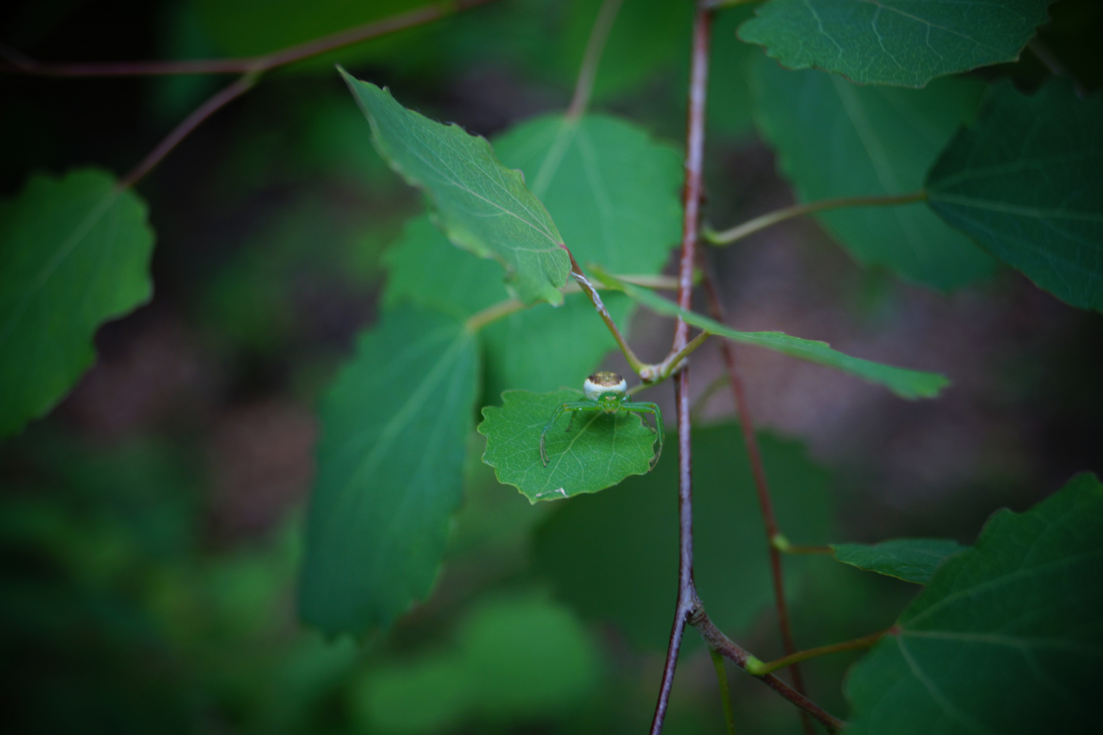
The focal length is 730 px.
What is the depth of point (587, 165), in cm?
13.7
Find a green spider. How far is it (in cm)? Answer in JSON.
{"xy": [608, 403], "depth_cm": 8.3}
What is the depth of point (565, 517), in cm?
14.7
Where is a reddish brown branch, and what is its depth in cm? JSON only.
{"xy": [760, 490], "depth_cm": 11.6}
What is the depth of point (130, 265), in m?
0.127
